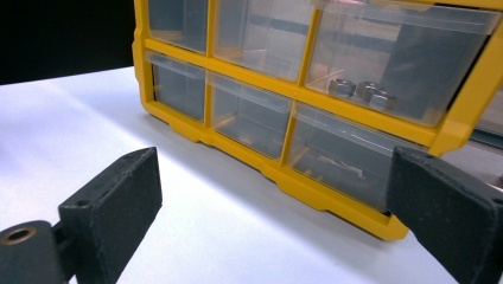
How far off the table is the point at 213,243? 0.0 centimetres
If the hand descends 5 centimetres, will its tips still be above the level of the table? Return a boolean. True
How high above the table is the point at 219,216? 0.0 centimetres
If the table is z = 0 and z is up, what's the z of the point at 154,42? 11.9 centimetres
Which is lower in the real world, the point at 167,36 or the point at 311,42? The point at 167,36
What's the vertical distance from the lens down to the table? 19.5 centimetres
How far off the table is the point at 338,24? 17.9 centimetres
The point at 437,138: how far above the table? 11.7 centimetres
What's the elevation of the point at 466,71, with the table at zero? 16.4 centimetres
